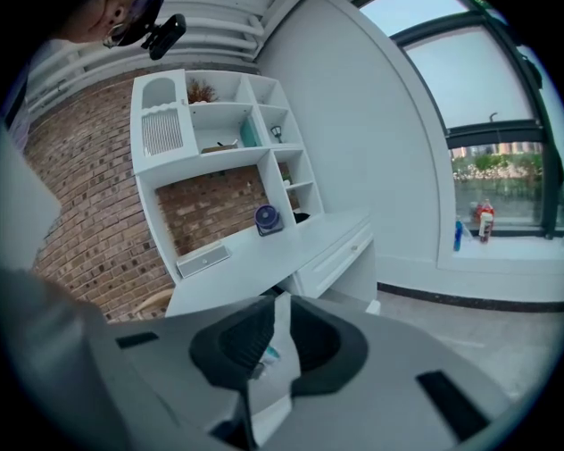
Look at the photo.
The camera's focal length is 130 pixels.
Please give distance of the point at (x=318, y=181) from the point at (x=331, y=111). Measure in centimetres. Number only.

50

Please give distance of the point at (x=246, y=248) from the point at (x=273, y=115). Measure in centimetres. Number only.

93

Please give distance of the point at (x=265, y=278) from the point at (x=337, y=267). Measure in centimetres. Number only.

29

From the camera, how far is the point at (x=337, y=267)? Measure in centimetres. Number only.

49

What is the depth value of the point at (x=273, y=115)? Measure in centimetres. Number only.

81

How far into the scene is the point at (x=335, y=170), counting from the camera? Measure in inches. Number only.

33

